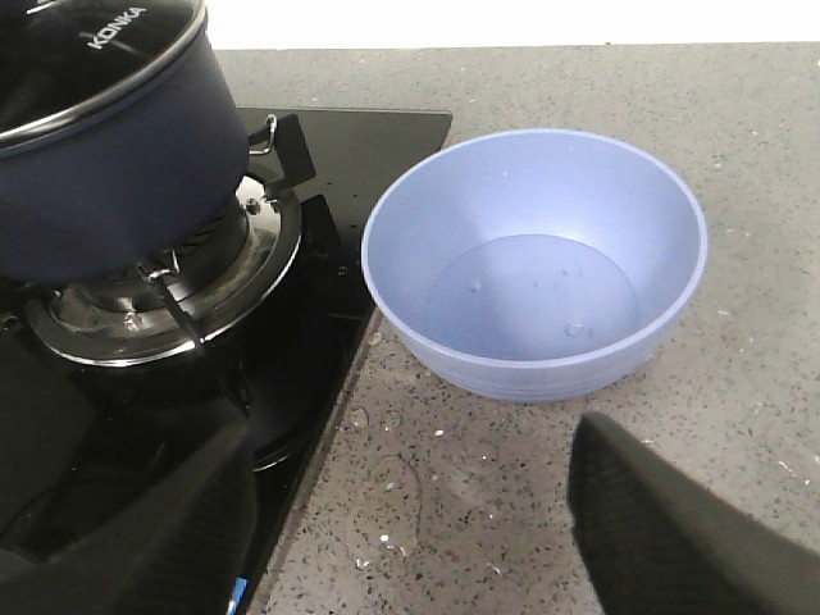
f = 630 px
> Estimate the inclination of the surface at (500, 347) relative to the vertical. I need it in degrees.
83
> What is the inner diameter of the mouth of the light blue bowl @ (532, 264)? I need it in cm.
14.3
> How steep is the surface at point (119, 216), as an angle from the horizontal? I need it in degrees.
88
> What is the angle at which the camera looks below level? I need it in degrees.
49
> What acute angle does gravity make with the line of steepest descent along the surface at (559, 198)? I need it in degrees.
22
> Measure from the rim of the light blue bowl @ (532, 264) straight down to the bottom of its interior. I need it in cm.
6.5
